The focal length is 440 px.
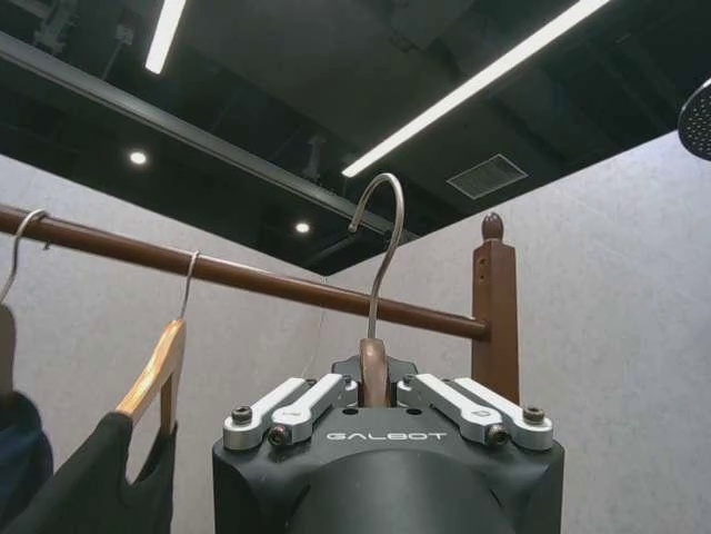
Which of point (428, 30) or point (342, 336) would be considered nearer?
point (342, 336)

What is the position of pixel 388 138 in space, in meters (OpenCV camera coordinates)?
(0.277, -0.982, 3.239)

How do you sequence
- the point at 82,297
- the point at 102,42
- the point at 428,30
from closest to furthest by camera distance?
the point at 82,297 < the point at 428,30 < the point at 102,42

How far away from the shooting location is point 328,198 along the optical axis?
4029 millimetres

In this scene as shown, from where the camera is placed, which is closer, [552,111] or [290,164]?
[552,111]

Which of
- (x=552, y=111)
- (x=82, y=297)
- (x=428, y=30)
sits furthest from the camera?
(x=552, y=111)

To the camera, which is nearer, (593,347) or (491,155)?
(593,347)

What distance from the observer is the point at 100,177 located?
4.630 metres

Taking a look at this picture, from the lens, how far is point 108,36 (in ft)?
11.763

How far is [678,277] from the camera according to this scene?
1.063 m

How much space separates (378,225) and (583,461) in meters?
3.187

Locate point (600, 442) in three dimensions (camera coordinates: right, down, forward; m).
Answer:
(0.629, 0.434, 1.087)

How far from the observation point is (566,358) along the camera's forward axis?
123.0 centimetres

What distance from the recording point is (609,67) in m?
3.106

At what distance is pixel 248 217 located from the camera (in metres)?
5.374

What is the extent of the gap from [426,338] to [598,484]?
2.445 ft

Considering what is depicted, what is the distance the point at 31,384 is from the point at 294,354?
1154 mm

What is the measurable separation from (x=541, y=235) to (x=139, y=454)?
1.703 metres

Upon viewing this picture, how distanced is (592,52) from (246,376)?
317.1cm

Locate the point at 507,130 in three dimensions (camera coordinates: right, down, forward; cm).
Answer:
(118.5, -105.9, 328.7)

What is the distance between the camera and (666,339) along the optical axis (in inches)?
41.03

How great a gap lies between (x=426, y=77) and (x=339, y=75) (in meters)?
0.600

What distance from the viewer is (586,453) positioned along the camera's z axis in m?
1.104
